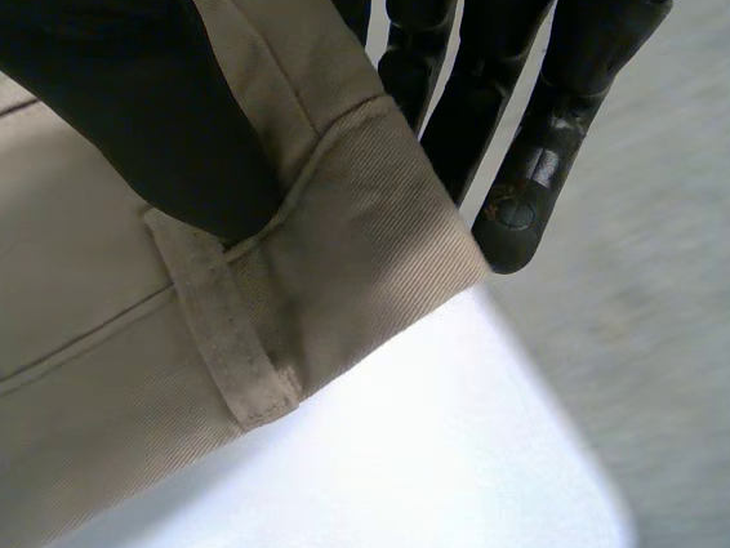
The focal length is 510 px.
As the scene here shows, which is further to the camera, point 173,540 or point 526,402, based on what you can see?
point 526,402

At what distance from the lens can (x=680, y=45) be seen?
0.549 meters

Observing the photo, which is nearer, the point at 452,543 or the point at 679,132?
the point at 452,543

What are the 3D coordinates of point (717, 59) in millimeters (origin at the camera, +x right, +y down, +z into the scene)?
(371, -226, 537)

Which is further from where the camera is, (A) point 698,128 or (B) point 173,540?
(A) point 698,128

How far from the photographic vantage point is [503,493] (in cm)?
50.0

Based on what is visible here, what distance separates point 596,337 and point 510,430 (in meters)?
0.183

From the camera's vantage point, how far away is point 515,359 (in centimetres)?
67.4

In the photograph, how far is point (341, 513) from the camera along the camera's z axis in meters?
0.342

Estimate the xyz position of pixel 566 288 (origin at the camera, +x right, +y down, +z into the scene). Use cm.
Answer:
(26.0, 1.8, 66.4)

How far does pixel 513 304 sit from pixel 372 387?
337 millimetres

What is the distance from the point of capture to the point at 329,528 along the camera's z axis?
0.329m

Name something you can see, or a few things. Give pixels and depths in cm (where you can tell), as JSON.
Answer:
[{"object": "white table", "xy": [480, 469], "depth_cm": 49.0}, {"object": "shorts", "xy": [69, 379]}]

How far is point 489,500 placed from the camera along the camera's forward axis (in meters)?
0.475

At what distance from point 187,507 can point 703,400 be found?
60.2 centimetres

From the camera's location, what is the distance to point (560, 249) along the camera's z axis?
658 millimetres

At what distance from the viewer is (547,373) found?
70.1 cm

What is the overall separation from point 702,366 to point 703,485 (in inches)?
5.98
